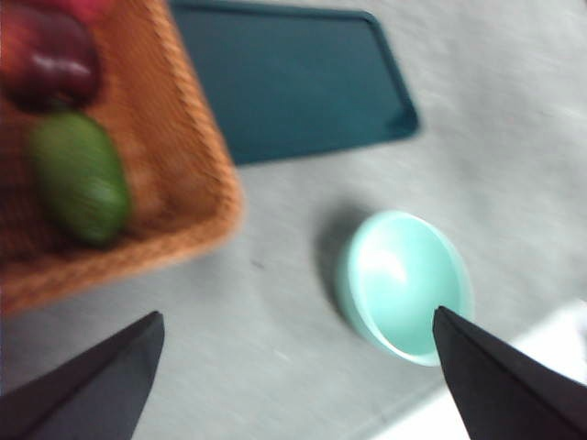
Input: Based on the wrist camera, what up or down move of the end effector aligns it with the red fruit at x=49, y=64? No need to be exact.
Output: 7 cm up.
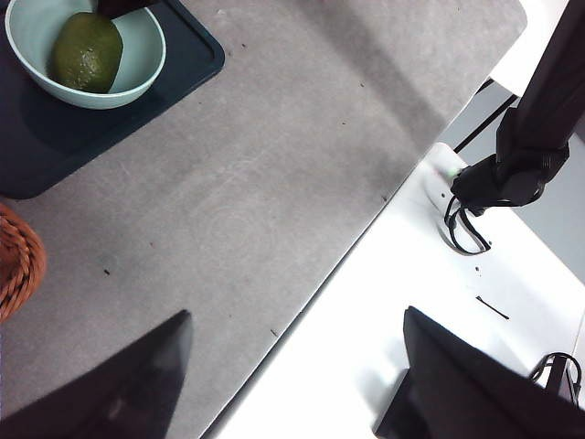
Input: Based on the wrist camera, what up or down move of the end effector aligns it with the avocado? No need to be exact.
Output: 8 cm up.
